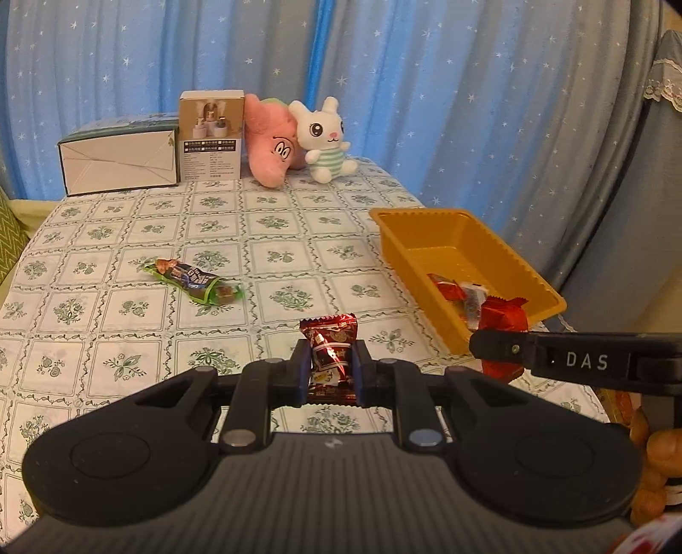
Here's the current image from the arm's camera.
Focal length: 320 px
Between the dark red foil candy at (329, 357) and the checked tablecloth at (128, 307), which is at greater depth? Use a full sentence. Comparing how far the dark red foil candy at (329, 357) and the checked tablecloth at (128, 307) are from the camera, the farther is the checked tablecloth.
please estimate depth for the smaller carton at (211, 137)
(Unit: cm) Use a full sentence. The camera's distance to the smaller carton at (211, 137) comes out to 57.1 centimeters.
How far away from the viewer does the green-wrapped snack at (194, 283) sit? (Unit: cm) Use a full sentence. The green-wrapped snack at (194, 283) sits 36.5 centimeters from the camera.
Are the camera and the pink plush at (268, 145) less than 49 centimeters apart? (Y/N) N
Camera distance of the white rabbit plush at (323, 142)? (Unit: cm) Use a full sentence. The image puts the white rabbit plush at (323, 142) at a depth of 63.0 centimeters.
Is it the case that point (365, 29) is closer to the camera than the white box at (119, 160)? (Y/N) N
